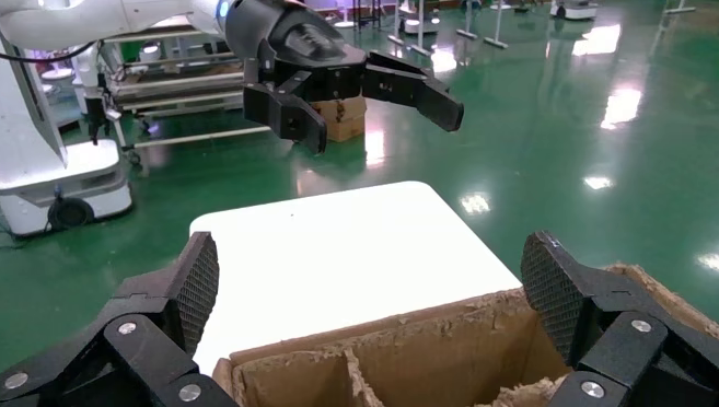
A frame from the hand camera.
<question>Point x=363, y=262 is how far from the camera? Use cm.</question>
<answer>I'd estimate 89.4 centimeters.</answer>
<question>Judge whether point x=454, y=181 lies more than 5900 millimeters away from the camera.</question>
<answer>no</answer>
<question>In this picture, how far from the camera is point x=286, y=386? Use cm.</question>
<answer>39.7 centimeters or so.</answer>
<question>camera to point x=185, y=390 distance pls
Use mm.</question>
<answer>The camera is 79 millimeters from point x=185, y=390.</answer>
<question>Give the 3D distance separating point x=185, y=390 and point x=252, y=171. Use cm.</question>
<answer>Roughly 263.7 centimeters.</answer>
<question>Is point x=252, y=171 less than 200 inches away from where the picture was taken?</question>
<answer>yes</answer>
